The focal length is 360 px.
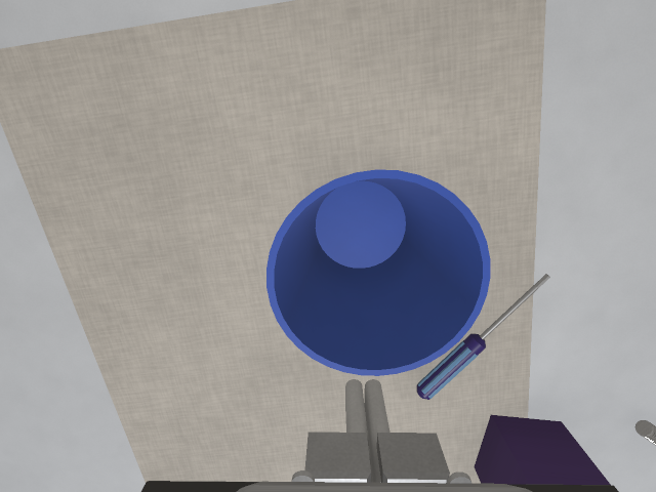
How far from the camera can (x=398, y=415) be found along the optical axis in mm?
271

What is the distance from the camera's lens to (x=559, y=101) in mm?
203

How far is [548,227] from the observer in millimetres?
226

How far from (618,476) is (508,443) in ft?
0.425

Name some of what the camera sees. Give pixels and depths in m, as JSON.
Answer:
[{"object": "screwdriver", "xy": [465, 352], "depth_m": 0.239}, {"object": "block", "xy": [533, 454], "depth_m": 0.239}, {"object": "cup", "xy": [378, 273], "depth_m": 0.220}]

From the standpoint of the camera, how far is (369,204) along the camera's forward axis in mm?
216

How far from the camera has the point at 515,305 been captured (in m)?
0.233

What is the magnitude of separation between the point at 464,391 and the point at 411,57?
0.738 feet

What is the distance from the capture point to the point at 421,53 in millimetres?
194

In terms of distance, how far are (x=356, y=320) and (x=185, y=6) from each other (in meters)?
0.185

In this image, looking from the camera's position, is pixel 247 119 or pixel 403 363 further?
pixel 247 119

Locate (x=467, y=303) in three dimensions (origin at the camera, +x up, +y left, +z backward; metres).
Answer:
(-0.024, -0.058, -0.149)

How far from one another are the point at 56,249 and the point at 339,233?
0.180m

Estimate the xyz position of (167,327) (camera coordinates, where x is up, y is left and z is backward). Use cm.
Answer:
(-5.6, 11.0, -24.8)

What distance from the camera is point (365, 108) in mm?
203

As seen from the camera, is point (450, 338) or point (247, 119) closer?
point (450, 338)

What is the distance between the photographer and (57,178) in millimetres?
216

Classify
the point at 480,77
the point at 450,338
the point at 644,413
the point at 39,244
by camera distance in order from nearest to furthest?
1. the point at 450,338
2. the point at 480,77
3. the point at 39,244
4. the point at 644,413
